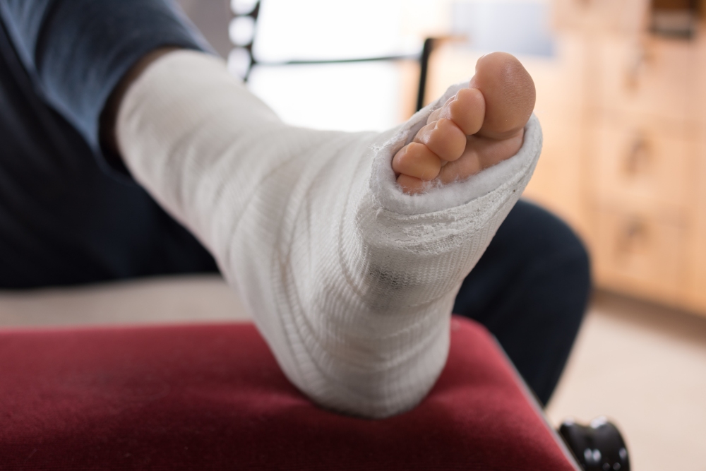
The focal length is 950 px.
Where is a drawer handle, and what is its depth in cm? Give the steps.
Pixel: (637, 156)
Edge pixels: (631, 176), (644, 135)
Span in the image = sqrt((644 - 631)^2 + (176 - 135)^2) = 43 px
Real span ≈ 10.8 cm
Distance from the camera = focal length * real span / span in the image = 950 * 10.8 / 43 = 238.6 cm
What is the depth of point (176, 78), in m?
1.069
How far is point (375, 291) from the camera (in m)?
0.829
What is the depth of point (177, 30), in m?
1.129
